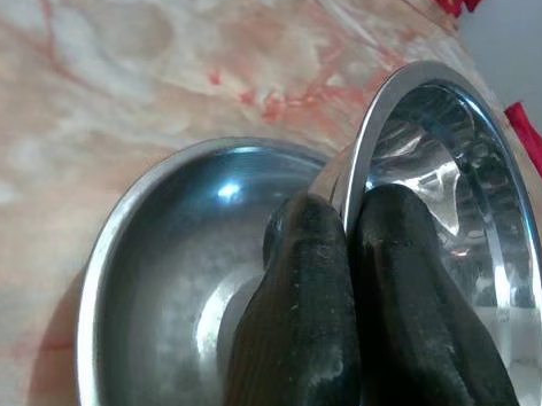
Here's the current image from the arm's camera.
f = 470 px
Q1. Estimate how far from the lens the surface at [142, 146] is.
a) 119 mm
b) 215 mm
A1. b) 215 mm

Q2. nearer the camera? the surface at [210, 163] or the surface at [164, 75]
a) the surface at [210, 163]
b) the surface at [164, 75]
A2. a) the surface at [210, 163]

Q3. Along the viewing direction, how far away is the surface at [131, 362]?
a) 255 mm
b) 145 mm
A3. b) 145 mm

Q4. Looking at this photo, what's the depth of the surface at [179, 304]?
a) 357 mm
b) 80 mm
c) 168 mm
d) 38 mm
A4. c) 168 mm

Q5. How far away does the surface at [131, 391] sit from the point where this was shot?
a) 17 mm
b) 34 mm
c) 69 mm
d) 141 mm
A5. d) 141 mm

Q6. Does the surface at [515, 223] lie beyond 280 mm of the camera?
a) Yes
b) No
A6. b) No

